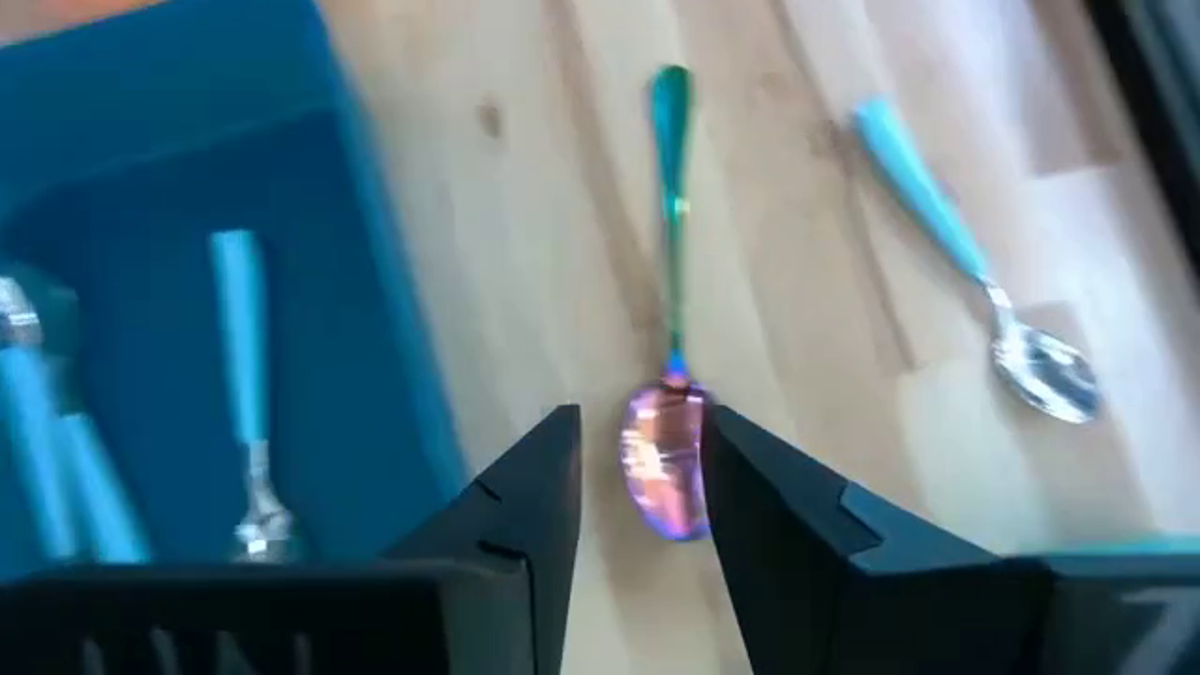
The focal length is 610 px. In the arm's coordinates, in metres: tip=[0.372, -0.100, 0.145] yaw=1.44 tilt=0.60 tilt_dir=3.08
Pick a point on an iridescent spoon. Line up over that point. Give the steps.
Iridescent spoon: pixel (660, 430)
Spot straight below the gripper: (643, 465)
Gap right in the image ≈ 0.006 m
Gap up in the image ≈ 0.013 m
Image right, in the arm's axes = (cos(yaw), sin(yaw)) = (cos(1.44), sin(1.44)) = (0.130, 0.991)
Image up, in the arm's axes = (-sin(yaw), cos(yaw)) = (-0.991, 0.130)
Move = gap right × image right + gap up × image up = 0.006 × (0.130, 0.991) + 0.013 × (-0.991, 0.130) = (-0.012, 0.008) m
New position = tip + move = (0.372, -0.100) + (-0.012, 0.008) = (0.360, -0.092) m
Length of the move = √((-0.012)² + 0.008²) = 0.014 m
Lined up before moving (within 0.02 m)? 0.014 < 0.02, so yes
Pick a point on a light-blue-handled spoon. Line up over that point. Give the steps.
Light-blue-handled spoon: pixel (1043, 368)
Spot straight below the gripper: (643, 465)
Gap right in the image ≈ 0.168 m
Gap up in the image ≈ 0.039 m
Image right, in the arm's axes = (cos(yaw), sin(yaw)) = (cos(1.44), sin(1.44)) = (0.130, 0.991)
Image up, in the arm's axes = (-sin(yaw), cos(yaw)) = (-0.991, 0.130)
Move = gap right × image right + gap up × image up = 0.168 × (0.130, 0.991) + 0.039 × (-0.991, 0.130) = (-0.017, 0.172) m
New position = tip + move = (0.372, -0.100) + (-0.017, 0.172) = (0.355, 0.072) m
Length of the move = √((-0.017)² + 0.172²) = 0.173 m
Lined up before moving (within 0.02 m)? 0.173 ≥ 0.02, so no
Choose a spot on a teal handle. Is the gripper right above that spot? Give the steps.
Teal handle: pixel (885, 137)
Spot straight below the gripper: (643, 465)
Gap right in the image ≈ 0.109 m
Gap up in the image ≈ 0.139 m
Image right, in the arm's axes = (cos(yaw), sin(yaw)) = (cos(1.44), sin(1.44)) = (0.130, 0.991)
Image up, in the arm's axes = (-sin(yaw), cos(yaw)) = (-0.991, 0.130)
Move = gap right × image right + gap up × image up = 0.109 × (0.130, 0.991) + 0.139 × (-0.991, 0.130) = (-0.124, 0.126) m
New position = tip + move = (0.372, -0.100) + (-0.124, 0.126) = (0.248, 0.026) m
Length of the move = √((-0.124)² + 0.126²) = 0.177 m
Lined up (within 0.02 m)? 0.177 ≥ 0.02, so no
